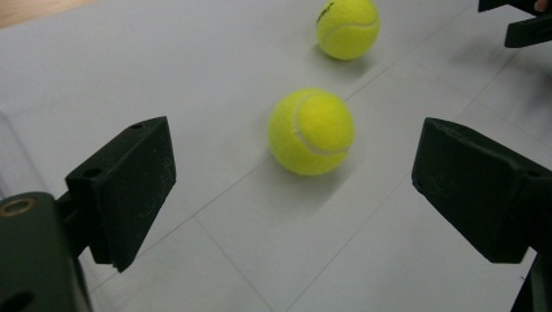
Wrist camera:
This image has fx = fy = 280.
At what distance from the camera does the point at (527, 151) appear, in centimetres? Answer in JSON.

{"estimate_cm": 27.9}

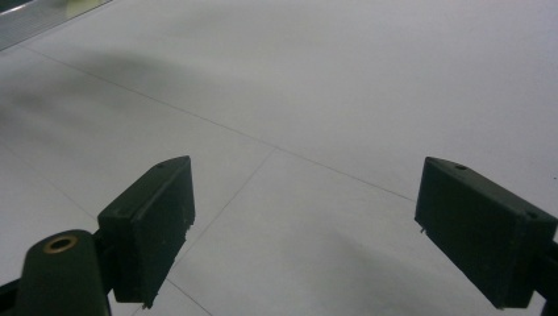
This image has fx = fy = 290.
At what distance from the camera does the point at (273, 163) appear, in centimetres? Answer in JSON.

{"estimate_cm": 17.0}

